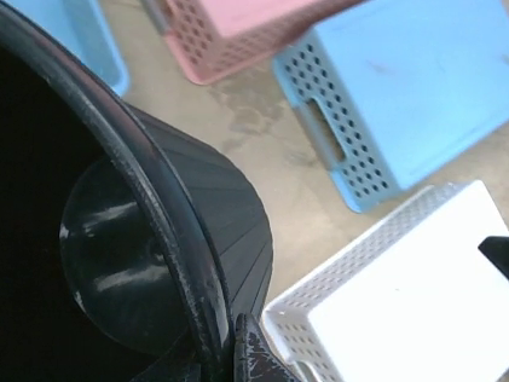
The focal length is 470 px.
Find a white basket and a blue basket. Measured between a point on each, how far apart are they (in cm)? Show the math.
White basket: pixel (408, 324), depth ≈ 46.7 cm
Blue basket: pixel (399, 81), depth ≈ 49.3 cm
Offset in the image plane ≈ 25.1 cm
Depth offset = 49.3 - 46.7 = 2.6 cm
Total distance = sqrt(offset in the image plane^2 + depth offset^2) = sqrt(25.1^2 + 2.6^2) = 25.2 cm
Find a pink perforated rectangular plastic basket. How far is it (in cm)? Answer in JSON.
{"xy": [225, 6], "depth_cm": 43.0}
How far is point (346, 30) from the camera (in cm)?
47.7
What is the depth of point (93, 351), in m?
0.214
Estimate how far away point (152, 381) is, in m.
0.089
